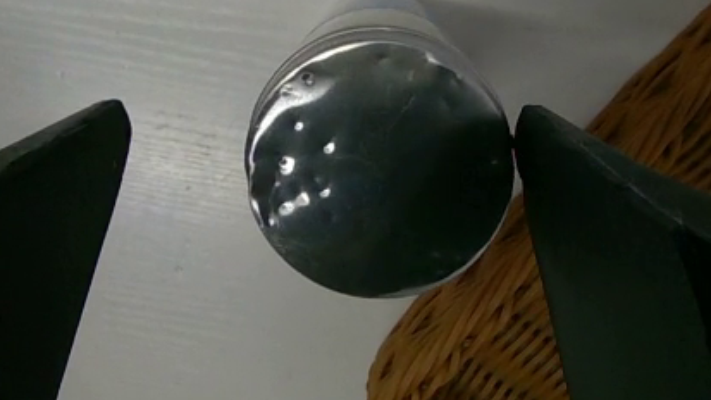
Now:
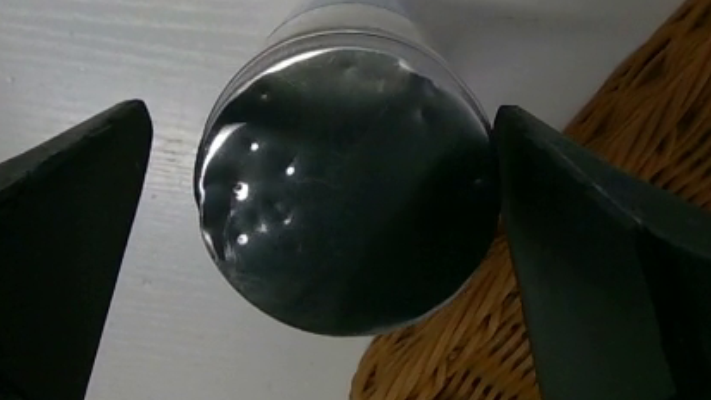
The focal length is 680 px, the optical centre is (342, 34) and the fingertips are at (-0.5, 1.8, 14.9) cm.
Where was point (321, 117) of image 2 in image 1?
[358, 101]
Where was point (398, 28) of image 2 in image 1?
[426, 29]
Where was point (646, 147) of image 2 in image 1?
[650, 154]
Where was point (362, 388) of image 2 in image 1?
[379, 376]
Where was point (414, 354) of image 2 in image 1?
[430, 340]
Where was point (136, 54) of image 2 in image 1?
[177, 53]
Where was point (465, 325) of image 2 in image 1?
[479, 313]
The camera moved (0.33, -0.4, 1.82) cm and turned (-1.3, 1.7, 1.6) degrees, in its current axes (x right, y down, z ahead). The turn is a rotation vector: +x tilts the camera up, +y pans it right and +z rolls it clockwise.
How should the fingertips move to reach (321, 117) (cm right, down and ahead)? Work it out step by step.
Match in image 1: (358, 101)
Lens distortion: small
With the camera's turn undone = (358, 101) rotated by (1.3, -1.7, -1.6) degrees = (339, 85)
Parallax in y = 85 - 117 = -32 px
Pixels from centre = 85 - 34 = 51 px
Depth = (focal length × move down - pixels from centre × move ahead) / parallax = (680 × (-0.4) - 51 × 1.82) / (-32) = (-272 - 92.82) / (-32) = -364.82 / (-32) = 11.4 cm
Right of the camera = (x - centre x) × depth / focal length = (321 - 342) × 11.4 / 680 = -0.4 cm
Down from the camera = (y - centre y) × depth / focal length = (117 - 34) × 11.4 / 680 = 1.4 cm
Offset = (right, down, depth) - fingertips = (-0.4, 1.4, 11.4) - (-0.5, 1.8, 14.9) = (0.1, -0.4, -3.5) cm
If I closed now, would that point be between the fingertips? no
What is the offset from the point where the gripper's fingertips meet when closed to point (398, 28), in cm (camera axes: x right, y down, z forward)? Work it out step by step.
Match in image 1: (426, 29)
Lens distortion: small
With the camera's turn undone = (426, 29) rotated by (1.3, -1.7, -1.6) degrees = (405, 12)
Parallax in y = 12 - 28 = -16 px
Pixels from centre = 12 - 34 = -22 px
Depth = (focal length × move down - pixels from centre × move ahead) / parallax = (680 × (-0.4) - (-22) × 1.82) / (-16) = (-272 - (-40.04)) / (-16) = -231.96 / (-16) = 14.5 cm
Right of the camera = (x - centre x) × depth / focal length = (398 - 342) × 14.5 / 680 = 1.2 cm
Down from the camera = (y - centre y) × depth / focal length = (28 - 34) × 14.5 / 680 = -0.1 cm
Offset = (right, down, depth) - fingertips = (1.2, -0.1, 14.5) - (-0.5, 1.8, 14.9) = (1.7, -1.9, -0.4) cm
If I closed now, would that point be between the fingertips? maybe
